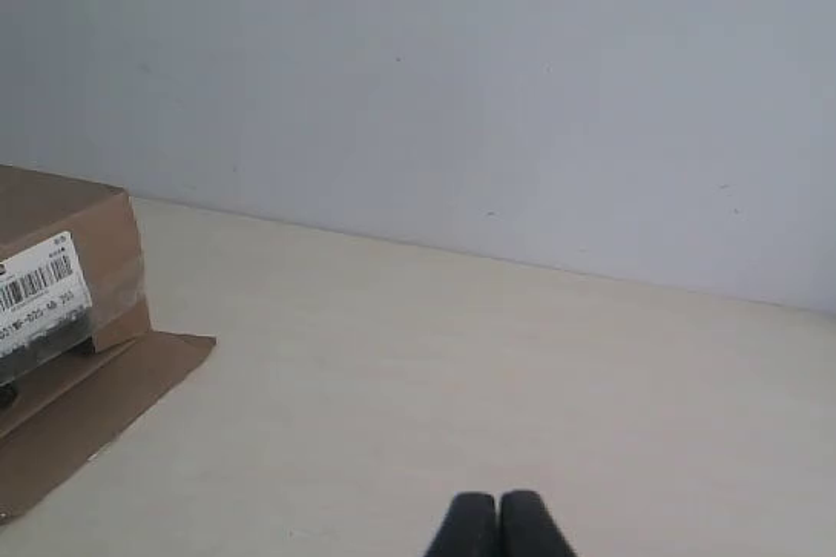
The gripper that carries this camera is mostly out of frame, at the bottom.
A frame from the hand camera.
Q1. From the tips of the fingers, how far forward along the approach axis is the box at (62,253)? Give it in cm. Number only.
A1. 29.4

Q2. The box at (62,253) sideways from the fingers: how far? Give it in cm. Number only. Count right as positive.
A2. -22.3

